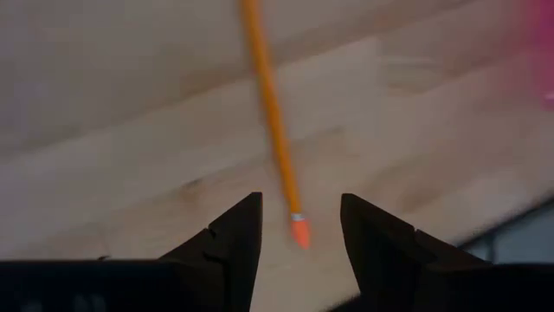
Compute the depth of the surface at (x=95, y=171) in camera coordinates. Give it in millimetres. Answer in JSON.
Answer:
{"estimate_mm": 150}
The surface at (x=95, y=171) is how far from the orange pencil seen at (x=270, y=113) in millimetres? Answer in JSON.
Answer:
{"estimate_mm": 101}
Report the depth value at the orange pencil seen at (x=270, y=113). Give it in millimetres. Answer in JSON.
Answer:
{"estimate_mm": 168}
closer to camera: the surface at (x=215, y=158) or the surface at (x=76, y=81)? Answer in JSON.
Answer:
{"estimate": "surface at (x=76, y=81)"}
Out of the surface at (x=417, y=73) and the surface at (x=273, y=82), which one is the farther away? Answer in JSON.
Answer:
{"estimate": "surface at (x=417, y=73)"}
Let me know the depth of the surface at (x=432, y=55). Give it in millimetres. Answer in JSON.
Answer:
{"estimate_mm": 189}
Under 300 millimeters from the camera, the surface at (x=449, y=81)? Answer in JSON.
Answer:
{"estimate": true}
